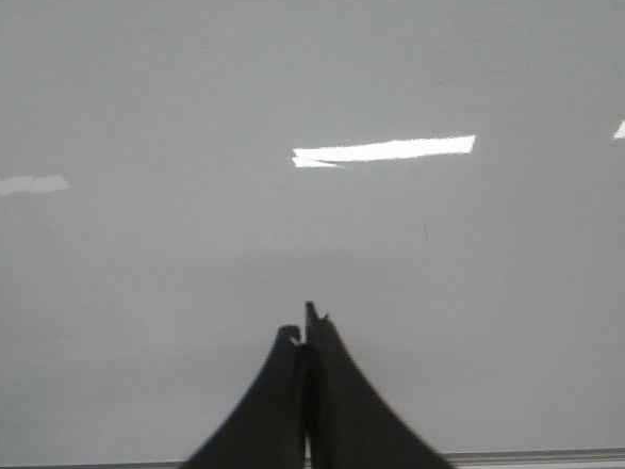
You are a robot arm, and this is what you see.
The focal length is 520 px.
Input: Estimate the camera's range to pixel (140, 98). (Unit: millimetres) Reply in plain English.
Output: Pixel (140, 98) has a depth from the camera of 354 mm.
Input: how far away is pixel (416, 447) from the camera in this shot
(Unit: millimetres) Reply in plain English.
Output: The camera is separated from pixel (416, 447) by 70 mm.
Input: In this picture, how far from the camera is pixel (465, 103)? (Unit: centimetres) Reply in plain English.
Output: The distance between the lens and pixel (465, 103) is 34.4 cm.
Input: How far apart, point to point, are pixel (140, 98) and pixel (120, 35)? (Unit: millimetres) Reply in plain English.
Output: The distance from pixel (140, 98) to pixel (120, 35) is 44 mm.
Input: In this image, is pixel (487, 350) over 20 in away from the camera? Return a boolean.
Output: False
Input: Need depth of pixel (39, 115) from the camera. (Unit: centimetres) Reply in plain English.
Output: Looking through the camera, pixel (39, 115) is about 35.9 cm away.
